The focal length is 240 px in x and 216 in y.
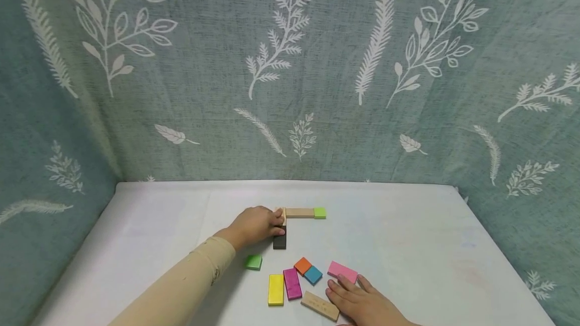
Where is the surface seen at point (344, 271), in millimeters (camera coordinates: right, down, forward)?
(118, 260, 523)

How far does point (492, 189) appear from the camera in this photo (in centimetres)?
63.9

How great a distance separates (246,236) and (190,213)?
23.1 centimetres

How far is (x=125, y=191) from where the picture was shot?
68.0cm

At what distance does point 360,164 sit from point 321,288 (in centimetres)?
37.2

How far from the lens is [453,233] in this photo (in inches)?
24.23

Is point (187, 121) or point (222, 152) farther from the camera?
point (222, 152)

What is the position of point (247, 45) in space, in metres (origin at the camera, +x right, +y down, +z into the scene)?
(-0.087, -0.270, 0.501)

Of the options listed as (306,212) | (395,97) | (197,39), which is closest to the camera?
(197,39)

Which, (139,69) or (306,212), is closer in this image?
(139,69)

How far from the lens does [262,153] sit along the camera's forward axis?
66.8 centimetres

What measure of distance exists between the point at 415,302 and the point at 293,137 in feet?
1.598

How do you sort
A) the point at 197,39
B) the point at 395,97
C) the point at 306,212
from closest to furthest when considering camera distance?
the point at 197,39
the point at 395,97
the point at 306,212

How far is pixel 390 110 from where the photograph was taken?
59.7 cm

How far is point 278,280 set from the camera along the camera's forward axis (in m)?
0.505

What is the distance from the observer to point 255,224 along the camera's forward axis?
51.1 cm

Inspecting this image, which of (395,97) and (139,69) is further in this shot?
(395,97)

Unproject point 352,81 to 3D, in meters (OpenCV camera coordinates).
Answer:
(0.144, -0.208, 0.550)

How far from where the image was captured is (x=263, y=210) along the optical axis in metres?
0.547

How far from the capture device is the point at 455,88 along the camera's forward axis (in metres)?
0.569

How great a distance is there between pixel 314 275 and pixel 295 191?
0.255 metres

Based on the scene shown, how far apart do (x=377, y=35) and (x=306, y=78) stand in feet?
0.570

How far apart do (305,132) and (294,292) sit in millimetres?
403
